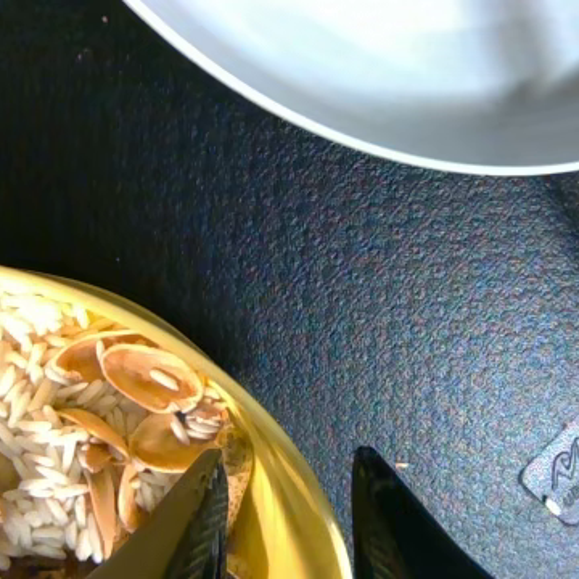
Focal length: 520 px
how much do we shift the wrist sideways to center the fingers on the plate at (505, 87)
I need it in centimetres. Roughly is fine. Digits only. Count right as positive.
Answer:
5
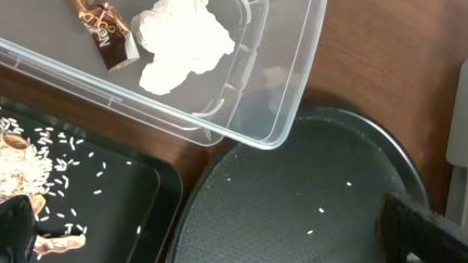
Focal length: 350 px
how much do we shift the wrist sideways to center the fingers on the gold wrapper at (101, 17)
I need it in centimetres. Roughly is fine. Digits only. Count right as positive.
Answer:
-9
